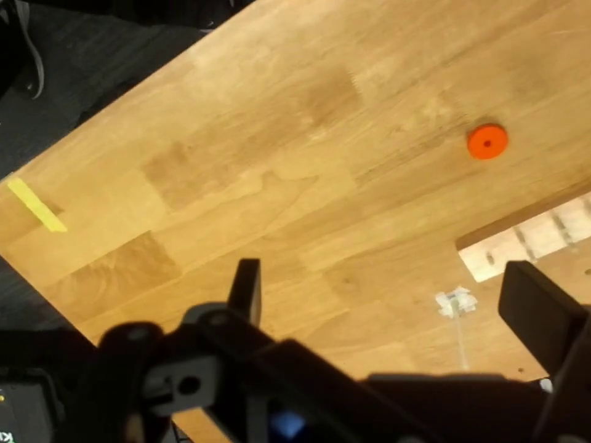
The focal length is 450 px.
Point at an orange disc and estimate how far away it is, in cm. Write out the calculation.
Position in the image: (487, 139)
Edges: (467, 142), (507, 142)
Span in the image = 507 - 467 = 40 px
Actual span ≈ 3.9 cm
Depth = focal length * actual span / span in the image = 450 * 3.9 / 40 = 43.9 cm
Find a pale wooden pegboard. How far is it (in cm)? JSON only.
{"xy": [550, 226], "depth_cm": 50.0}
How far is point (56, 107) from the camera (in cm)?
134.6
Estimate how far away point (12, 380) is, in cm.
156.0
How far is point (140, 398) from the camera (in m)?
0.089
